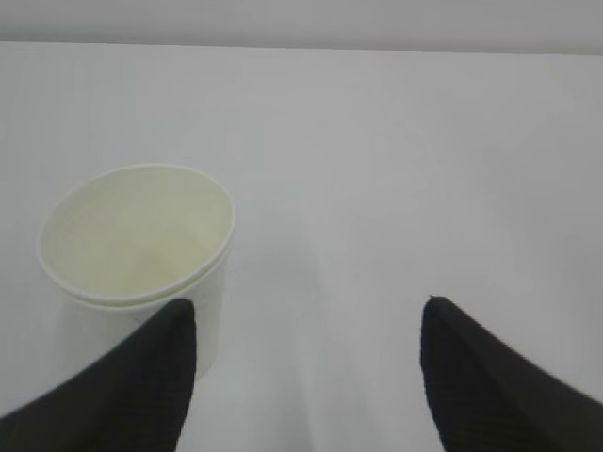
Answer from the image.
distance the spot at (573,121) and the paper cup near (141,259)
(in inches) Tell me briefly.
16.2 inches

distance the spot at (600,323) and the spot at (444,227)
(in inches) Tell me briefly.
Roughly 4.1 inches in a straight line.

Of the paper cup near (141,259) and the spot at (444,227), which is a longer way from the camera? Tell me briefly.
That's the spot at (444,227).

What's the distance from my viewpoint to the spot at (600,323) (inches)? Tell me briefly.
Close to 10.4 inches.

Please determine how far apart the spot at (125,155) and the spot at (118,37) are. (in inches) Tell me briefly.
About 9.0 inches apart.

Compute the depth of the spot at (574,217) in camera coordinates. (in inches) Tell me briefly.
About 13.2 inches from the camera.

